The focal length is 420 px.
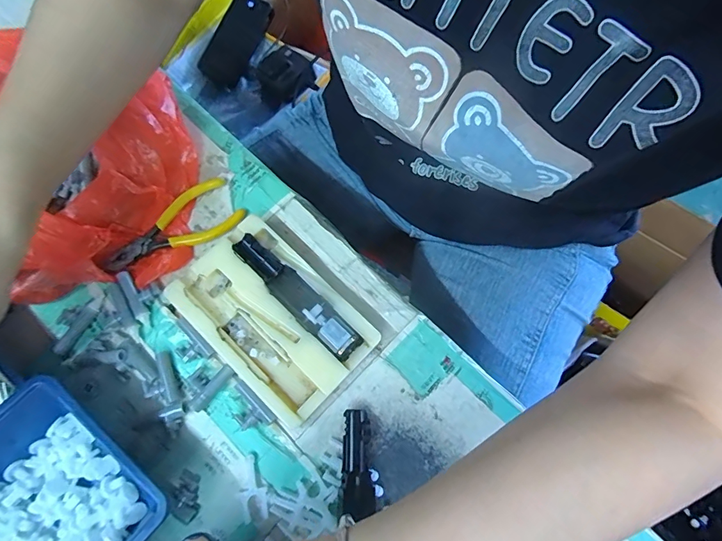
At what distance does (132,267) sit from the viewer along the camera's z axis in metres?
0.33

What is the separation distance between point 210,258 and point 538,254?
0.979 ft

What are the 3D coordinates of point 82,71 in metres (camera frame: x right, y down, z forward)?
(-0.164, -0.118, 0.248)

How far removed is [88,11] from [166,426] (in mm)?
265

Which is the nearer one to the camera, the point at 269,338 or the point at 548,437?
the point at 548,437

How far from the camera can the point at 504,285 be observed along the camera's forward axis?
39.2cm

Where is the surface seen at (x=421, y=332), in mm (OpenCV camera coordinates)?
(46, 47, 319)

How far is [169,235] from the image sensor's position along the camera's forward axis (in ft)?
1.11

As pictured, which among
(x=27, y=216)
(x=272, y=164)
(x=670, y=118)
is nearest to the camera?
(x=670, y=118)

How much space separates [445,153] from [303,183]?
0.25 m

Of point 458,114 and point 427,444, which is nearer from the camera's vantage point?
point 458,114

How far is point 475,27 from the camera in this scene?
0.659ft

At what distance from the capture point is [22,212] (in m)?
0.22

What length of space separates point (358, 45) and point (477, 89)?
6.9cm

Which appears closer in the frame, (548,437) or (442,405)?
(548,437)

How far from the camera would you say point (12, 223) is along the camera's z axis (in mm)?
221

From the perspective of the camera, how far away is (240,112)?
69.4 centimetres

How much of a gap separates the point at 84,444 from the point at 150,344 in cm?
7.4

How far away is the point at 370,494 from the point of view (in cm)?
27.5

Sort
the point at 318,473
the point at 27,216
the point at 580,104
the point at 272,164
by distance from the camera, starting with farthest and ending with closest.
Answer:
the point at 272,164 > the point at 318,473 > the point at 27,216 > the point at 580,104

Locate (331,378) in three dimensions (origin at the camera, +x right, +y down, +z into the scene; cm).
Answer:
(-2.0, 7.5, 29.0)

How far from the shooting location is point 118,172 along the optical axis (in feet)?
1.05

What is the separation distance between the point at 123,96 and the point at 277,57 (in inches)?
18.57
